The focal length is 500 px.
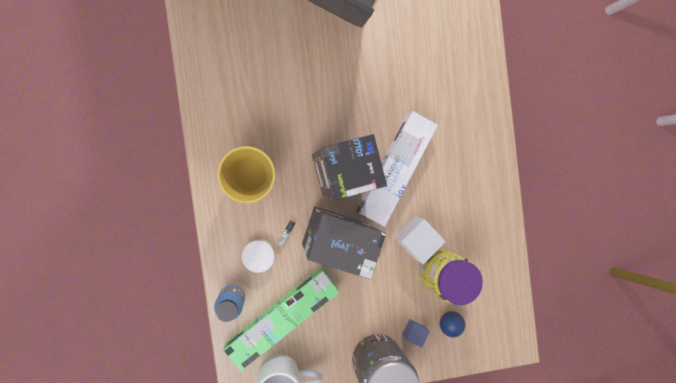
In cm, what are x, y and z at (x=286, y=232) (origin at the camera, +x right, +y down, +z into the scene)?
(-8.3, 6.6, 80.1)

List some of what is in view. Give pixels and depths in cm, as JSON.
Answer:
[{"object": "bottle", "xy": [229, 303], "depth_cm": 71.8}, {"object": "block", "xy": [419, 239], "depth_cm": 78.6}, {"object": "cube", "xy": [415, 333], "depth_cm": 81.1}, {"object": "box", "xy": [343, 242], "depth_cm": 65.2}]

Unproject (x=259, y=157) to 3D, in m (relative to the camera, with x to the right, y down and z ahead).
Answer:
(-0.120, -0.052, 0.754)

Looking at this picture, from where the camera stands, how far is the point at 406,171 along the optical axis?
0.79 metres

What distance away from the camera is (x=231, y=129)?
796 mm

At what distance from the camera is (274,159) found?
31.73 inches

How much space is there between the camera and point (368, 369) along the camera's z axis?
72.0 cm

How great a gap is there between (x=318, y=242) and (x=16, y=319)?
1.12 m

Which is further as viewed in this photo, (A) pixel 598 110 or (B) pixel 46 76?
(A) pixel 598 110

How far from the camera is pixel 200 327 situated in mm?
1394

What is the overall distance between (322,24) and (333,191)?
331mm

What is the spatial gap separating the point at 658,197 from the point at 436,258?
1147mm

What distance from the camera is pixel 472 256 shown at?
85.1 centimetres

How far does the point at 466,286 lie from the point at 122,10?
1.17m

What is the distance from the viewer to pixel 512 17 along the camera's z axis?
4.856ft

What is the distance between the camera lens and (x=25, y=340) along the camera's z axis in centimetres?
133.9

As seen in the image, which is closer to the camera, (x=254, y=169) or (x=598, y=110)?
(x=254, y=169)

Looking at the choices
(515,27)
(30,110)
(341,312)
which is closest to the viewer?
(341,312)
